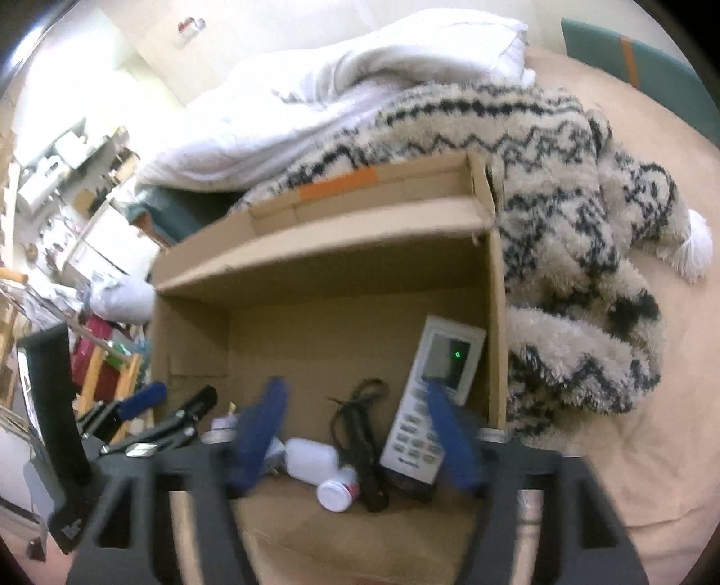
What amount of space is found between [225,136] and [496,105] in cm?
44.1

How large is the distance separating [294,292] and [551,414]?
226mm

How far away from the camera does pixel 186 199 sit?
476 millimetres

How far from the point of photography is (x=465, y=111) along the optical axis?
0.805 feet

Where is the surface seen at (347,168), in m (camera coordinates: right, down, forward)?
(-0.013, -0.180, 0.312)

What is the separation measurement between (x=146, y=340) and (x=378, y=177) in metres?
1.789

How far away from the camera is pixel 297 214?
322mm

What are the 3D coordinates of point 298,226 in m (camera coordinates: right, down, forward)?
(-0.073, -0.107, 0.326)

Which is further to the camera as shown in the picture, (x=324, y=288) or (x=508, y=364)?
(x=324, y=288)

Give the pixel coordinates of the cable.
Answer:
(360, 441)

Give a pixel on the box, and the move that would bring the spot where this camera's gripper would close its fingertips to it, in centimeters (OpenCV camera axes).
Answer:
[323, 252], offset (-1.8, -6.7, 0.9)

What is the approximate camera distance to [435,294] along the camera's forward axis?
0.209 meters

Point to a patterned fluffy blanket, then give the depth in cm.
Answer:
(584, 234), 14.7 cm

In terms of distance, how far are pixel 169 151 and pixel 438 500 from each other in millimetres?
637

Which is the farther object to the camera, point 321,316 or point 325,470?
point 321,316

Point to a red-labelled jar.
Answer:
[337, 493]

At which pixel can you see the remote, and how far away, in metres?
(415, 411), 0.185 metres

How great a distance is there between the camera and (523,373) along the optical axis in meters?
0.157

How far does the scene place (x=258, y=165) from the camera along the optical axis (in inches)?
17.19

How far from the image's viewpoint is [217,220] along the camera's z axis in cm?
57.0

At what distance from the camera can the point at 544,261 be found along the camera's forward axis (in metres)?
0.162

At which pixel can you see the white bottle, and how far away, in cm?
(310, 459), 21.4 cm

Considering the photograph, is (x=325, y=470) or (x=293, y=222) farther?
(x=293, y=222)
